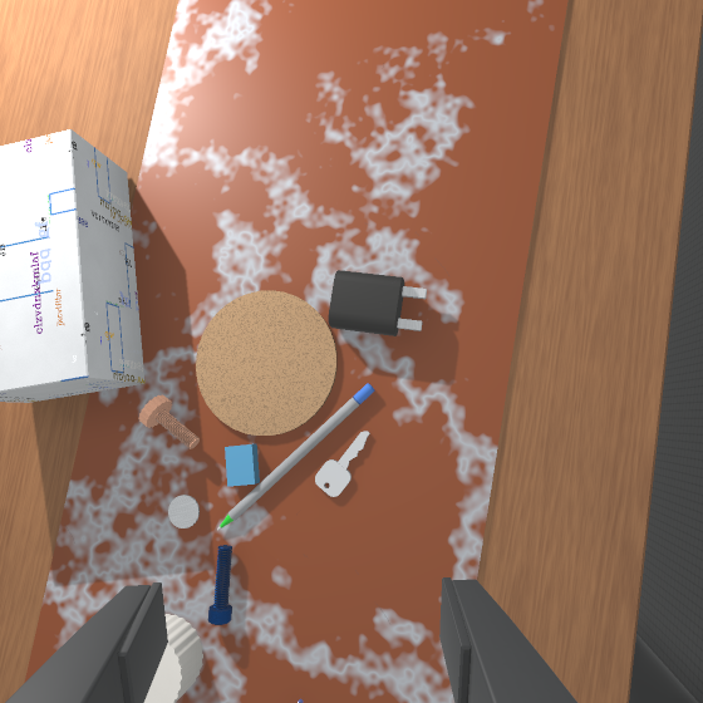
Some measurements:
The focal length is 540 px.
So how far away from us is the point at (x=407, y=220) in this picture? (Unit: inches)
around 15.1 in
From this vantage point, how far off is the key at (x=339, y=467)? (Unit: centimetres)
around 36.8 cm
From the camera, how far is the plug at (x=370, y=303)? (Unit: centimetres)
around 35.5 cm
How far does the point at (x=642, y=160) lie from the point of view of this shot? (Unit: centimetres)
around 36.5 cm
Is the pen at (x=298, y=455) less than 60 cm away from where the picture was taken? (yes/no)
yes
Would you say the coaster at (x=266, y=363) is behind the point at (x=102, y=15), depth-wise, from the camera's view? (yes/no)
no
